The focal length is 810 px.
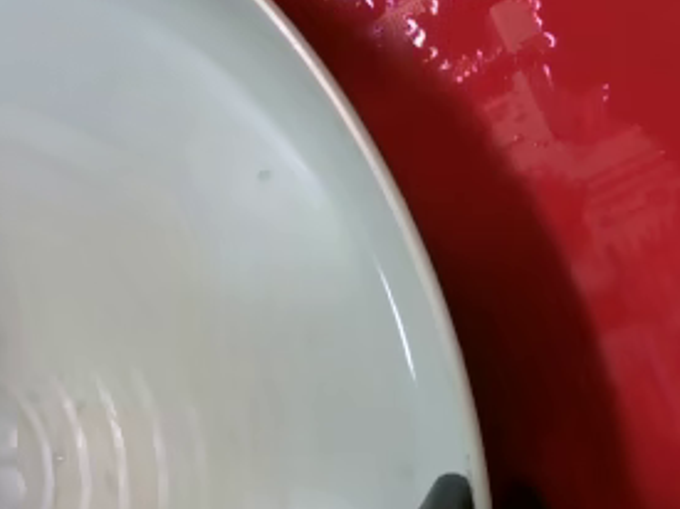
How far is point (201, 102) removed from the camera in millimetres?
112

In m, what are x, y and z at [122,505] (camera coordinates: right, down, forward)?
(-0.031, 0.036, 0.126)

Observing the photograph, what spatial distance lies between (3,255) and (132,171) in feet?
0.090

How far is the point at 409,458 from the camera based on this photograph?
10.4cm

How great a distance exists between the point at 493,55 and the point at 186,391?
6.3 centimetres

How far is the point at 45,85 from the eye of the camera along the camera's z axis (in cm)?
12.3

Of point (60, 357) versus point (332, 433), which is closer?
point (332, 433)

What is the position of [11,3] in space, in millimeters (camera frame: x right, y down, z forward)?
(-46, -36, 123)

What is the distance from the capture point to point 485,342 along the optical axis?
101mm

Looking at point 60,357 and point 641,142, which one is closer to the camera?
point 641,142

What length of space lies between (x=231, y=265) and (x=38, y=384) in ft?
0.130

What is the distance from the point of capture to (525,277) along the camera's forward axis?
9.8 centimetres

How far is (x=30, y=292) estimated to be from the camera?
0.428 feet

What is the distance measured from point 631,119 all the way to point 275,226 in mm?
48

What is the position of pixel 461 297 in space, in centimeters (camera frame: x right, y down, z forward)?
(1.6, 0.6, 10.2)

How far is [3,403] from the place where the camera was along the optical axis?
0.135 metres

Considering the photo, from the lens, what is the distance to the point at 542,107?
9.6cm

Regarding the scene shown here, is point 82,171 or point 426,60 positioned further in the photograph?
point 82,171

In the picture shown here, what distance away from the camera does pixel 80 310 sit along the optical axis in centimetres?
12.6

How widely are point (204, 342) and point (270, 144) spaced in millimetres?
30
